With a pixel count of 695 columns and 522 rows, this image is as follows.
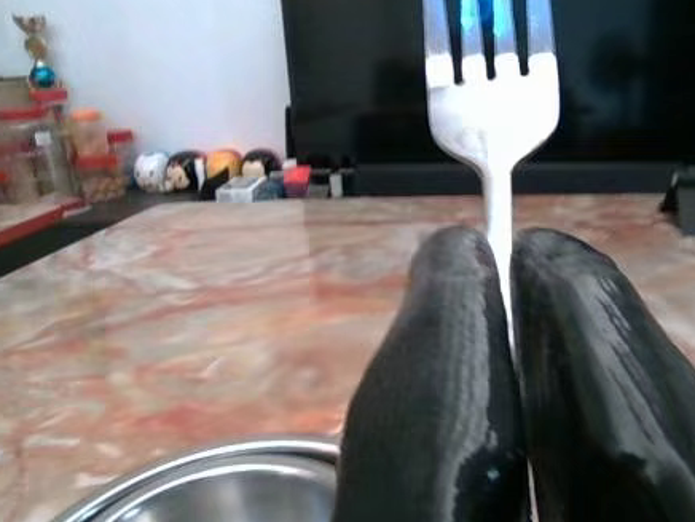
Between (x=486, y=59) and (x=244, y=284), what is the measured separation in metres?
0.536

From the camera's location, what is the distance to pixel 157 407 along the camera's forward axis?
42.3cm

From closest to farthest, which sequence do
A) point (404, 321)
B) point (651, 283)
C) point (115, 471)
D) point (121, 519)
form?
point (404, 321) < point (121, 519) < point (115, 471) < point (651, 283)

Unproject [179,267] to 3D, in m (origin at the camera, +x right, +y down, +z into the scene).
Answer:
(-0.182, 0.008, 0.712)

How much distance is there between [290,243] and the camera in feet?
2.514

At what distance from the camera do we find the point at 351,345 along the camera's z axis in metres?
0.481

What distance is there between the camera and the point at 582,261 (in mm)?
79

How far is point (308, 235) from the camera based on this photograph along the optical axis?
0.791m

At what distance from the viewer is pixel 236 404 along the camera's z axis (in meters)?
0.417

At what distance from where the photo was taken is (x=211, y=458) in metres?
0.285

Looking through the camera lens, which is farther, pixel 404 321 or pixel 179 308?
pixel 179 308

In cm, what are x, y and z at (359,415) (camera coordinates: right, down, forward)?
(0.1, 1.7, 6.9)

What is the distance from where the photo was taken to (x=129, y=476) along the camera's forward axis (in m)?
0.278

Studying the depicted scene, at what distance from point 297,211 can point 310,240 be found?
0.155 metres

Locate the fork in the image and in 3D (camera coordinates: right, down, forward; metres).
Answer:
[494, 114], at (0.027, -0.027, 0.117)

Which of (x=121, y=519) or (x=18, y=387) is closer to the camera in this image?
(x=121, y=519)

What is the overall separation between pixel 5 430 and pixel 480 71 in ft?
1.335

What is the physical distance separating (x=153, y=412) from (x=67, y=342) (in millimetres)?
164
